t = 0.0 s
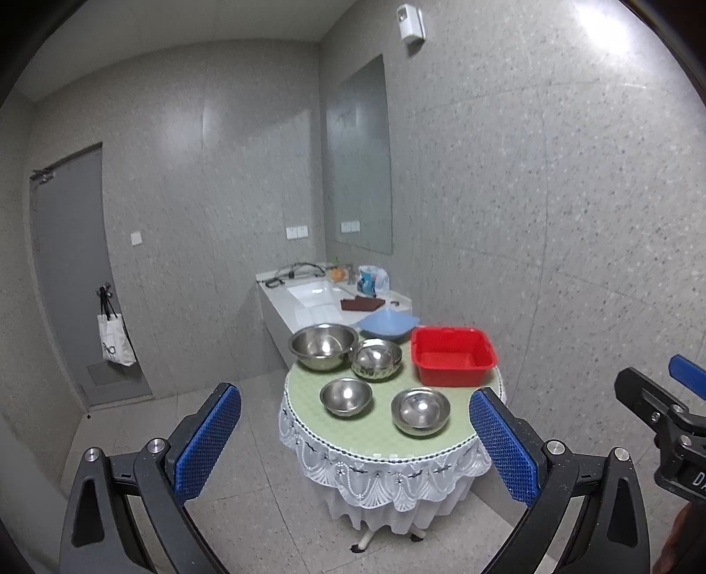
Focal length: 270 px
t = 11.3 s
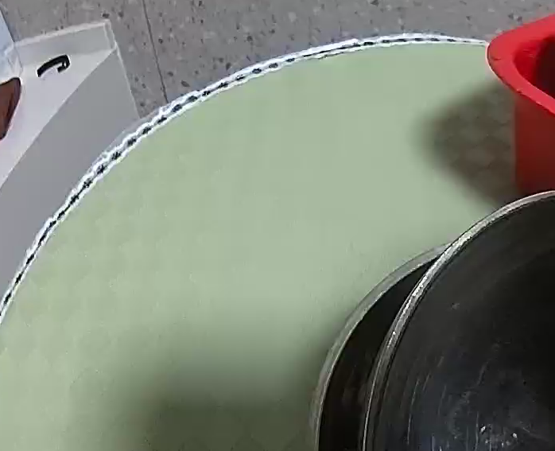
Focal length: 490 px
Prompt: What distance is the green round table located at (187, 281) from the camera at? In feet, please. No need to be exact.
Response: 1 ft.

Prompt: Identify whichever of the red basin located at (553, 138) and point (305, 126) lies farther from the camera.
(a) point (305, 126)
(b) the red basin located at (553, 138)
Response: (a)

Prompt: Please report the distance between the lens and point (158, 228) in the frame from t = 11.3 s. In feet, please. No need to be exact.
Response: 1 ft.

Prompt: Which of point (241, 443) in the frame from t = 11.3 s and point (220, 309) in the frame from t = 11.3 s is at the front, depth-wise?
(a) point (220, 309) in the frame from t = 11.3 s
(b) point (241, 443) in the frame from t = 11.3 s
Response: (b)

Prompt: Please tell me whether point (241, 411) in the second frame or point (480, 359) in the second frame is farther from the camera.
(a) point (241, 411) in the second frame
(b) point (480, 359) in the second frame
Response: (a)

